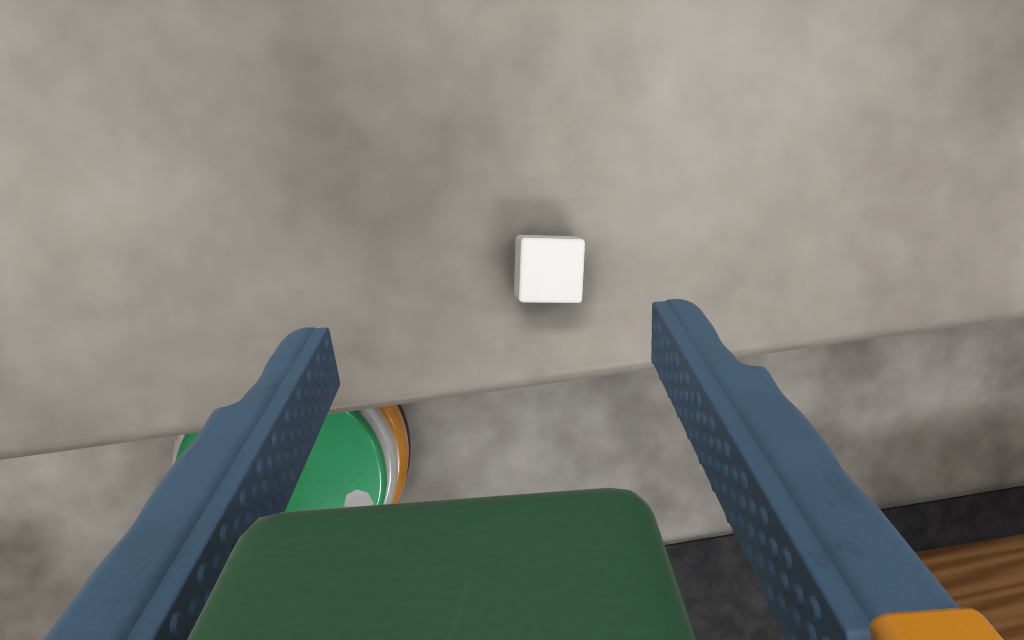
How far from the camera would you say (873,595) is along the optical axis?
77 mm

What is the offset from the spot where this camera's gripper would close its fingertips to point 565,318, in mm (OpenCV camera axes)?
(32, -7, 160)

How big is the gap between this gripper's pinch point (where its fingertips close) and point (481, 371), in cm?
16.2

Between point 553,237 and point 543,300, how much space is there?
0.097ft

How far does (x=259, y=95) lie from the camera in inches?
11.53

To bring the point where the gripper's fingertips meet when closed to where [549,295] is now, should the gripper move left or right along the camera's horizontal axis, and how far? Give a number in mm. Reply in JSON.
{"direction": "right", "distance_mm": 22}

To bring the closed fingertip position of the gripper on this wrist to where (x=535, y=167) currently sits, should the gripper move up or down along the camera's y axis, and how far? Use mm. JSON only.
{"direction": "up", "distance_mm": 79}

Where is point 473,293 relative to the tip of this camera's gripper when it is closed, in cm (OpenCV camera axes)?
(-1.4, -1.9, 15.2)

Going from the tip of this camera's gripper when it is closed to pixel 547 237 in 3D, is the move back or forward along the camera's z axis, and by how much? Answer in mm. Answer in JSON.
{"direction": "forward", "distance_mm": 134}

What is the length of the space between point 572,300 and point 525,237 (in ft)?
0.120

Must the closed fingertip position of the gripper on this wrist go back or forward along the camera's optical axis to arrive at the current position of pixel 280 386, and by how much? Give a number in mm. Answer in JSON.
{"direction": "back", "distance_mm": 31}

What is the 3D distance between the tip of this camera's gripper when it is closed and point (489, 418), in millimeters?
1192

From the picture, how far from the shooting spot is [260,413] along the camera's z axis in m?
0.126

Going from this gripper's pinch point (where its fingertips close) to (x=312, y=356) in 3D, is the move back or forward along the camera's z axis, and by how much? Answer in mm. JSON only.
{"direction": "back", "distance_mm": 18}

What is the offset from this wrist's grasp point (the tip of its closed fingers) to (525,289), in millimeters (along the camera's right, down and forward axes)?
(11, -20, 133)

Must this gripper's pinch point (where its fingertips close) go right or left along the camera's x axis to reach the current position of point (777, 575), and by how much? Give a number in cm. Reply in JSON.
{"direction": "right", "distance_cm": 4.2}

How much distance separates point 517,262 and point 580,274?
0.030 m

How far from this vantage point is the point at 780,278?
13.32 inches

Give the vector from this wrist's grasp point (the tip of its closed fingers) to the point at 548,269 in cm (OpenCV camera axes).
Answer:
(2.2, -2.9, 13.2)

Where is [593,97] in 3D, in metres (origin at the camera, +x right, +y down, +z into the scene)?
(0.039, -0.105, 0.310)
